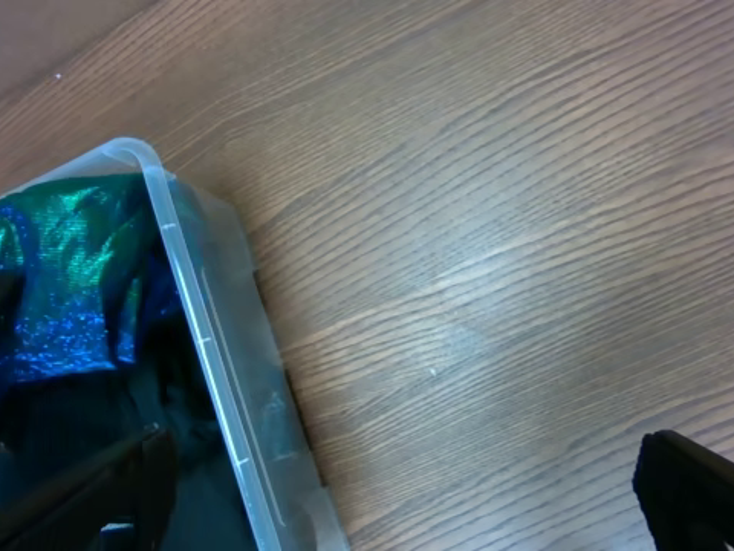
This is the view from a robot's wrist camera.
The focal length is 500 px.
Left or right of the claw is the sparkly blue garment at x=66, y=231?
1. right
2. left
2. left
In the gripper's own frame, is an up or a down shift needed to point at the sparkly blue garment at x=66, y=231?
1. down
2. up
1. down
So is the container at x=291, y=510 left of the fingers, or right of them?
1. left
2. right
1. left
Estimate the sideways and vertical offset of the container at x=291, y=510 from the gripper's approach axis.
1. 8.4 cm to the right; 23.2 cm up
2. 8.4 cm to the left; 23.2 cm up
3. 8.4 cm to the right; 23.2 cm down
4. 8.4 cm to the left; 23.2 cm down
4. 8.4 cm to the left; 23.2 cm down
